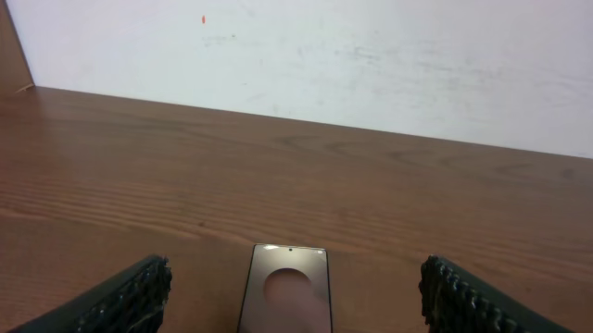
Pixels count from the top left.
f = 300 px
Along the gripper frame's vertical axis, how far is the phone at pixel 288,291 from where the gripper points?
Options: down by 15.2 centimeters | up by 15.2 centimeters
down by 15.2 centimeters
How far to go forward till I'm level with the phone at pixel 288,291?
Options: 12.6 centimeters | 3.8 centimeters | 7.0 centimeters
12.6 centimeters
